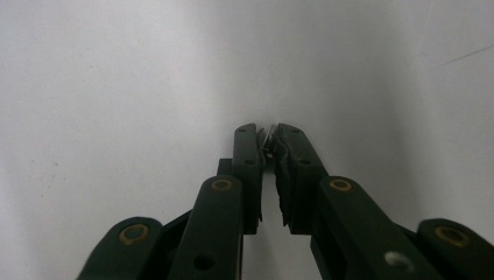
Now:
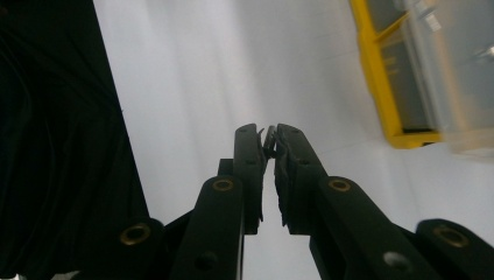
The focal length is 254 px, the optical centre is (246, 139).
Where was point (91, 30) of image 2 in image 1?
out of view
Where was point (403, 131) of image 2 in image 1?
out of view
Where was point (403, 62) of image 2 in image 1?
out of view
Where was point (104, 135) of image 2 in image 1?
out of view
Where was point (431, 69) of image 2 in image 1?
out of view
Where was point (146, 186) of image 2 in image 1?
out of view
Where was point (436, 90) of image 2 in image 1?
out of view
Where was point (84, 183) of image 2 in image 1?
out of view
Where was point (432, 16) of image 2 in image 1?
out of view
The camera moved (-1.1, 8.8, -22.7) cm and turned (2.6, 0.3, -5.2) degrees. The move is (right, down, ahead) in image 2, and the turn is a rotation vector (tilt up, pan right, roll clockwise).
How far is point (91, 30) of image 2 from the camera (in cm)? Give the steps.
In image 1: out of view, so can't triangulate
Depth by eye ≈ 37.4 cm
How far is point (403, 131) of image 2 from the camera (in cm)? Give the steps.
In image 1: out of view, so can't triangulate
Depth by eye ≈ 30.8 cm
